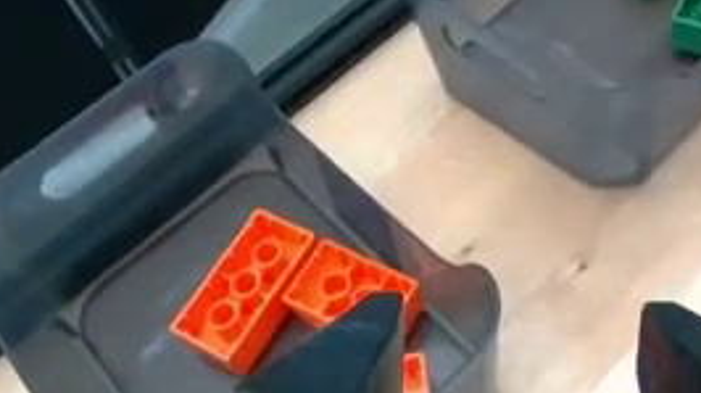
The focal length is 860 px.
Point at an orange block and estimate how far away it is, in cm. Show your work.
Pixel: (233, 315)
Endpoints: (206, 355), (297, 226)
Span in pixels = sqrt((297 - 206)^2 + (355 - 226)^2) = 158 px
True span ≈ 6.5 cm
Distance = focal length * true span / span in pixels = 860 * 6.5 / 158 = 35.4 cm
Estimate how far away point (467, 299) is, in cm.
30.5
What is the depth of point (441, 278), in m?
0.32
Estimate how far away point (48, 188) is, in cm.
35.2
